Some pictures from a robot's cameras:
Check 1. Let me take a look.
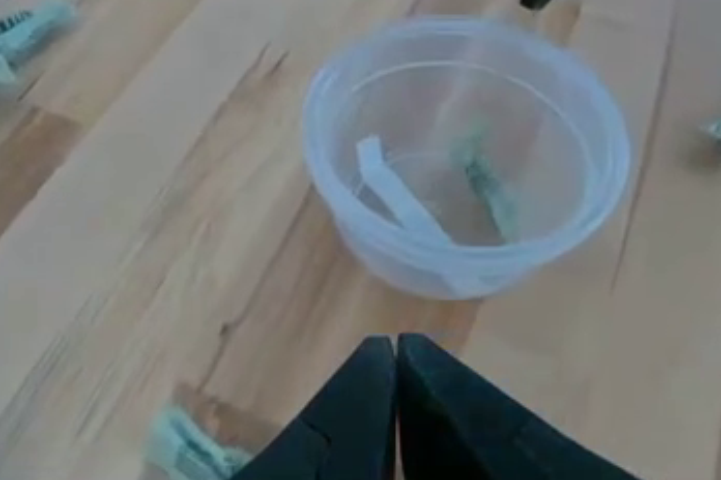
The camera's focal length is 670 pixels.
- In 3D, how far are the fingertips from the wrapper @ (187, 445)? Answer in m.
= 0.121
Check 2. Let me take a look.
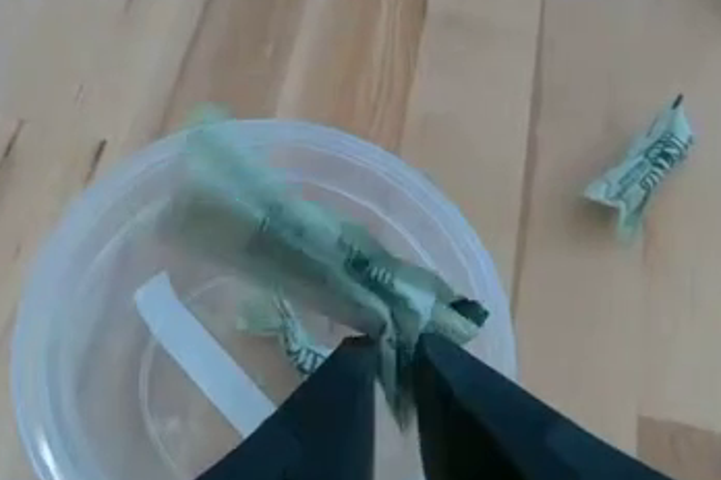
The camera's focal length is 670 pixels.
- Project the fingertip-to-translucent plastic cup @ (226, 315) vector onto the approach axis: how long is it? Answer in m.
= 0.081
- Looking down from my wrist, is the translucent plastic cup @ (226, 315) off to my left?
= yes
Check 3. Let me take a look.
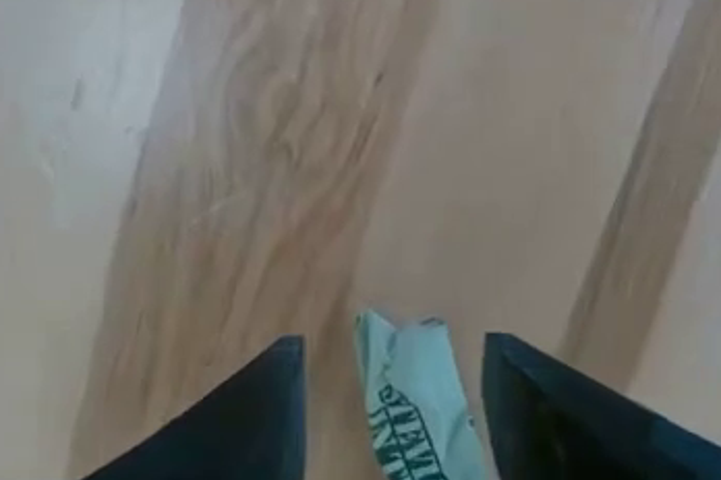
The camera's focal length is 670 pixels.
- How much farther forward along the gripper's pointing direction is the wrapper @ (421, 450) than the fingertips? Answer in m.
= 0.011
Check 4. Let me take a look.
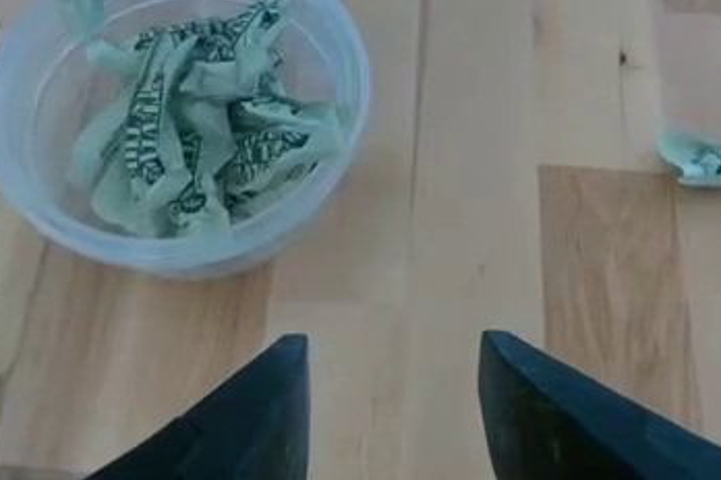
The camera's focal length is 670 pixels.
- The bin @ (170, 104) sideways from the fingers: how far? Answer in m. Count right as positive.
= -0.058
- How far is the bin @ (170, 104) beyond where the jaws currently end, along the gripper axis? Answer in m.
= 0.092
